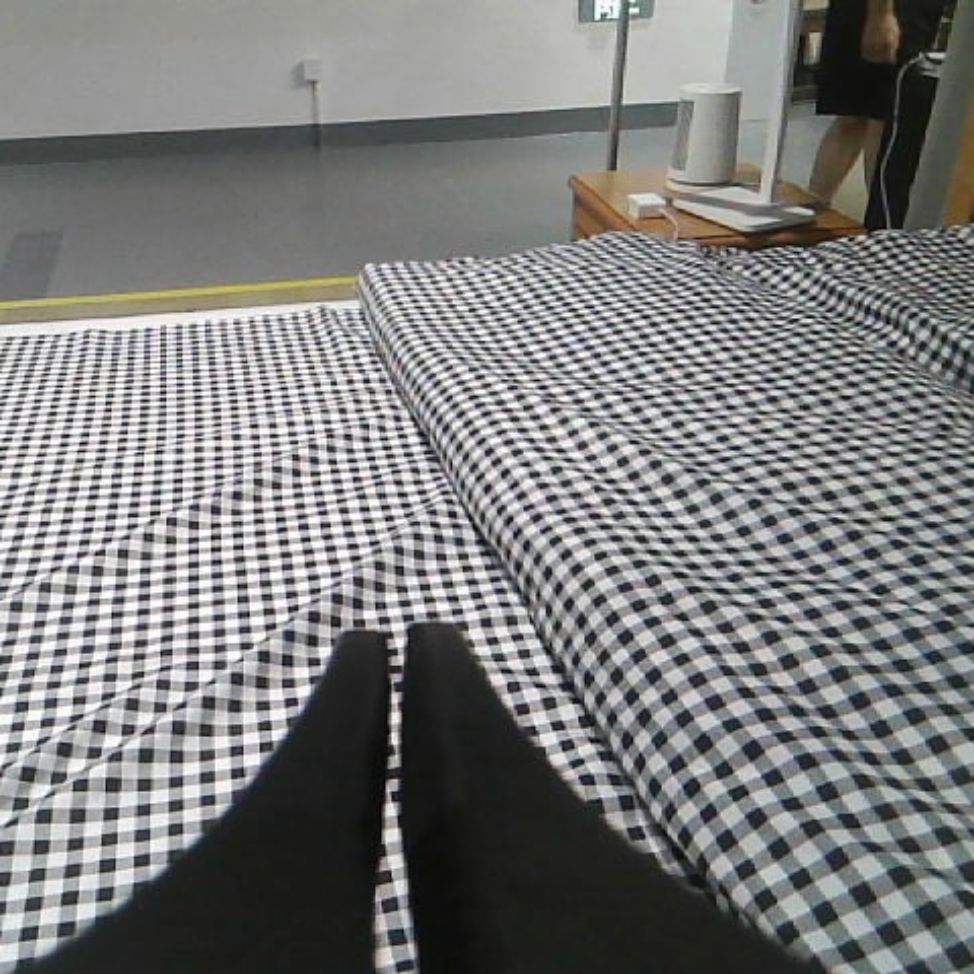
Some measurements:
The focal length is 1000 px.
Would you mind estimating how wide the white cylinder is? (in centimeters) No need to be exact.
11 cm

